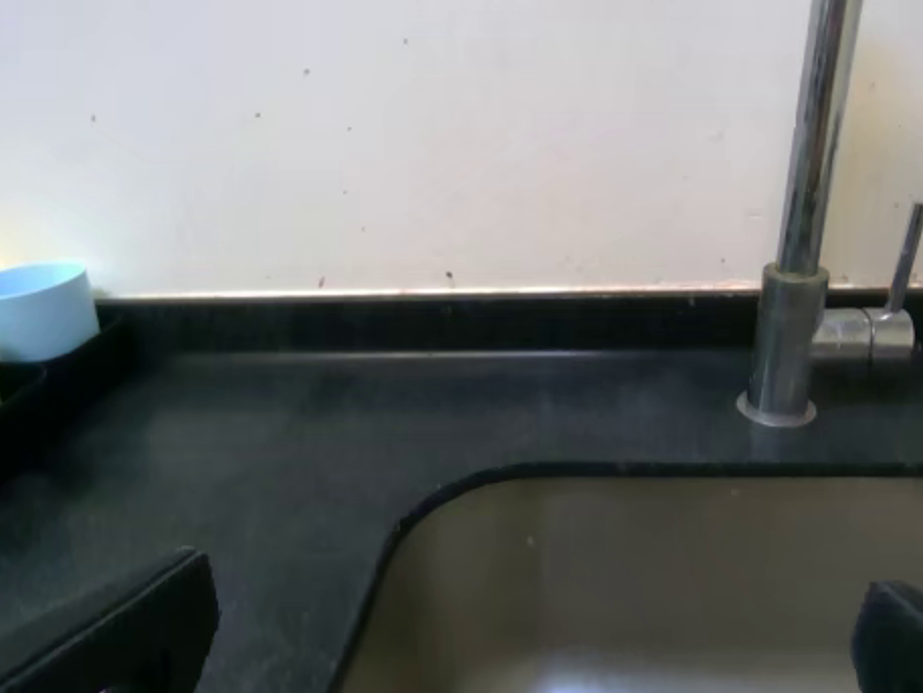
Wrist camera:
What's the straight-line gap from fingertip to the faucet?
Approximately 331mm.
